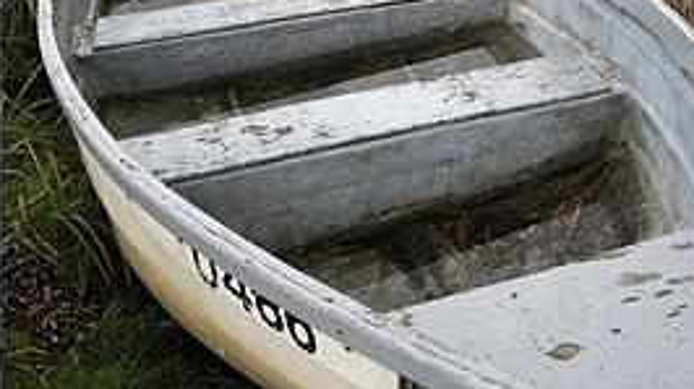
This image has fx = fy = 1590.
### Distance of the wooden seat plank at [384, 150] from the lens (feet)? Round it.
11

